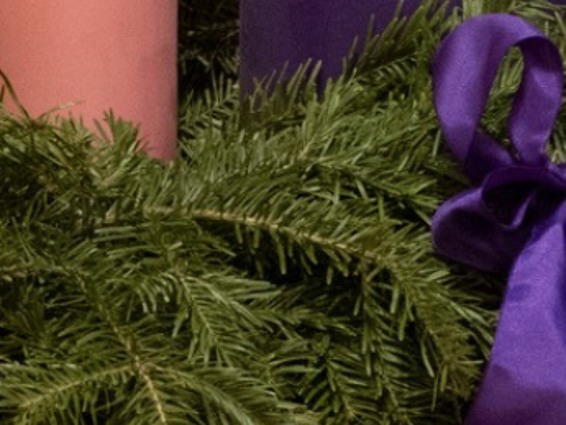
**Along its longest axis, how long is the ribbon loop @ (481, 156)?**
Roughly 0.08 m.

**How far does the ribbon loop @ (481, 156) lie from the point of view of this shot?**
Roughly 1.26 m.

